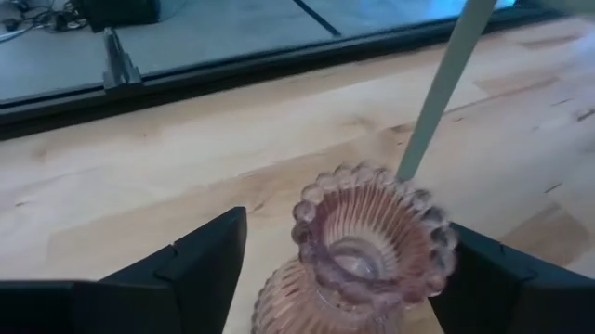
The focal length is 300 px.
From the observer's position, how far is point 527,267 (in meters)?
0.06

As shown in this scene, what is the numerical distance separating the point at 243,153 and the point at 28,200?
0.433 feet

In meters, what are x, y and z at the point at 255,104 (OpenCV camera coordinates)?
(-0.037, -0.056, 0.255)

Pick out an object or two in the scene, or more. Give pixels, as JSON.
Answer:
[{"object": "pink ribbed glass candle holder", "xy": [358, 250]}]

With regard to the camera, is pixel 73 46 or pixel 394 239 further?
pixel 73 46

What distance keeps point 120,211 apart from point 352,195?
15.6 centimetres

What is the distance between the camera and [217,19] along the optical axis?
232.8 cm

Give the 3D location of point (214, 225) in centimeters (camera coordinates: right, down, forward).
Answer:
(-2.5, 1.6, 8.8)

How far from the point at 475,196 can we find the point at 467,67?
0.584 ft

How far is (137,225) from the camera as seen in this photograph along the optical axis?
0.568ft

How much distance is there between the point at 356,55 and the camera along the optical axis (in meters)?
0.31

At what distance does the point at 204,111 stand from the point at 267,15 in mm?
2505

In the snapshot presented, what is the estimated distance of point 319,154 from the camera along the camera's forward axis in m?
0.22

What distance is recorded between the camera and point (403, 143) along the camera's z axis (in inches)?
9.11

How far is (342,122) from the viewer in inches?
9.61

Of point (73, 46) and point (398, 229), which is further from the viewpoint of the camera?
point (73, 46)

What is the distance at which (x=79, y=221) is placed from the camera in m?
0.17

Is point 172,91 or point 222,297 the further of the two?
point 172,91
